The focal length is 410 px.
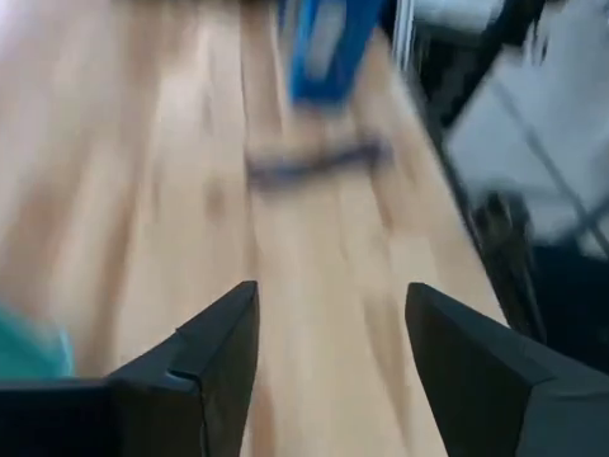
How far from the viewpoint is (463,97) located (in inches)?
29.88

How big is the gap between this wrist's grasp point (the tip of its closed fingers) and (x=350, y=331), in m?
0.219

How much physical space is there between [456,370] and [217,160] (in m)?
0.355

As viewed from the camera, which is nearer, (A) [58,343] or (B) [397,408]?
(A) [58,343]

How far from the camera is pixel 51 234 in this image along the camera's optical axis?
0.309m

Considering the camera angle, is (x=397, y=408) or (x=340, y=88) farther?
(x=340, y=88)

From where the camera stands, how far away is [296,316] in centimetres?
31.5

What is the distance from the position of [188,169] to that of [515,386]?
14.23 inches

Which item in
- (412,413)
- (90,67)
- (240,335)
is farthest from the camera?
(90,67)

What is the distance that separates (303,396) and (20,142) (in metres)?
0.321

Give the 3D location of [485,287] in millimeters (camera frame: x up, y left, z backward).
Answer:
(-55, -169, -381)

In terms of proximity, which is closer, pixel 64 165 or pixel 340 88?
pixel 64 165

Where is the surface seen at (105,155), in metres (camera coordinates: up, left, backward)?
(0.066, 0.180, -0.371)

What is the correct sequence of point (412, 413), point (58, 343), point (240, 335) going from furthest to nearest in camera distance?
point (412, 413), point (58, 343), point (240, 335)

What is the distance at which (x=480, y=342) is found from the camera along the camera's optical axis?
0.233 ft

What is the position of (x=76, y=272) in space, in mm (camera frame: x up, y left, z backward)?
(-32, 164, -294)

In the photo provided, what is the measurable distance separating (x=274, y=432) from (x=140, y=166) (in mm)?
253

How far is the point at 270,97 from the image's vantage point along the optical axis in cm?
49.0

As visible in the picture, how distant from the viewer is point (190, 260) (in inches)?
12.75

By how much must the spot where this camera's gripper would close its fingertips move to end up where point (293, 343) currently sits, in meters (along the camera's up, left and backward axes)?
(-0.064, 0.018, -0.191)

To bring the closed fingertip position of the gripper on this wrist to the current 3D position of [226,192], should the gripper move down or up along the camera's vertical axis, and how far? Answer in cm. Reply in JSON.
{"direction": "up", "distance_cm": 5.3}

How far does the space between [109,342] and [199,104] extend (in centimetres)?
27.6

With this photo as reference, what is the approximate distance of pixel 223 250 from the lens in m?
0.337

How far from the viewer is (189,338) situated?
0.241 feet

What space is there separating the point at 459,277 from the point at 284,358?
0.188m

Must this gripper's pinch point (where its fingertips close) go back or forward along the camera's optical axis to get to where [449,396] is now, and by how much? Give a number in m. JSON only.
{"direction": "back", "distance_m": 0.028}

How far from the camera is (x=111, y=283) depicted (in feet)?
0.969
